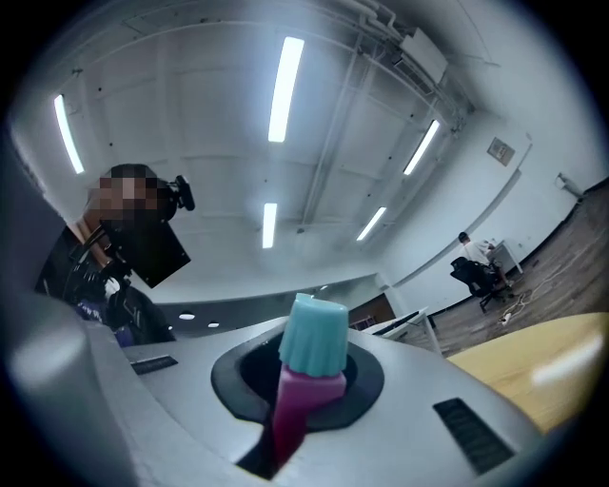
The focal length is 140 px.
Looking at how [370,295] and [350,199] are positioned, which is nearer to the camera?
[350,199]

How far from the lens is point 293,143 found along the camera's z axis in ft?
8.94

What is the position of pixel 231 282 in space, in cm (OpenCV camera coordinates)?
(-229.4, 124.4, 422.9)

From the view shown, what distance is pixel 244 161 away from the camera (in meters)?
2.76

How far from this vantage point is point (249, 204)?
12.054 feet

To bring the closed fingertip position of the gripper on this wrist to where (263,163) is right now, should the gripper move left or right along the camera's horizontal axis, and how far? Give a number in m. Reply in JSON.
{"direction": "left", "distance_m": 0.905}

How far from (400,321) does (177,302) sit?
5193mm

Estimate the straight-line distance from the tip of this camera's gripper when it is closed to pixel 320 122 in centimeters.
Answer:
350.9

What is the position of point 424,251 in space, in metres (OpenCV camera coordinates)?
(4.075, 0.259, 4.035)

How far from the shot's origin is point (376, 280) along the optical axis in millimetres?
6109

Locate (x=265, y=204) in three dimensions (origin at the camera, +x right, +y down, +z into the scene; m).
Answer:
(-0.779, -0.781, 2.783)

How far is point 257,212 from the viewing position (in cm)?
393.6

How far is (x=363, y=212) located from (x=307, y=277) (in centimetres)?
307.9

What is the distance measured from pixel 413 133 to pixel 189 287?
788.7 cm

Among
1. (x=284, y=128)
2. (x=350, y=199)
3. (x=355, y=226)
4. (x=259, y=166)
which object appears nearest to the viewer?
(x=284, y=128)

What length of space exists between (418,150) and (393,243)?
3.71 metres

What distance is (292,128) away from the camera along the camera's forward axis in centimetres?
247.2

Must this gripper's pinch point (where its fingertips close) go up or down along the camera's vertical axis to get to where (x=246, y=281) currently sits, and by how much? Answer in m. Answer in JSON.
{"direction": "down", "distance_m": 1.153}

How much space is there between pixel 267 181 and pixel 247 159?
712mm

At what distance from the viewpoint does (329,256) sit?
5963mm

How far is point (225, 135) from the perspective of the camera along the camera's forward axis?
7.333 feet

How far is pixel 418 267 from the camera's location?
4293mm

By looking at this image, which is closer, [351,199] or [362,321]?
[351,199]

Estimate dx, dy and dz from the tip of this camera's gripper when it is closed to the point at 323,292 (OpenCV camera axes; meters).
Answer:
(0.936, 2.313, 6.671)

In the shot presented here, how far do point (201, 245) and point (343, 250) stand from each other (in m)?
5.53

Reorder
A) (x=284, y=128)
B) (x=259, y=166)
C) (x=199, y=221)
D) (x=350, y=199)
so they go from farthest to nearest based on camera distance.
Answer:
(x=350, y=199)
(x=199, y=221)
(x=259, y=166)
(x=284, y=128)

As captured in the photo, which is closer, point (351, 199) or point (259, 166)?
point (259, 166)
